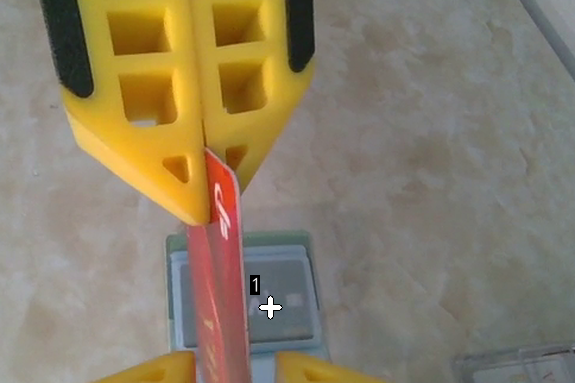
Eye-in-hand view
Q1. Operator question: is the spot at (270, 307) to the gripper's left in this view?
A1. No

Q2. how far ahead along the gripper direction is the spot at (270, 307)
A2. About 17.8 cm.

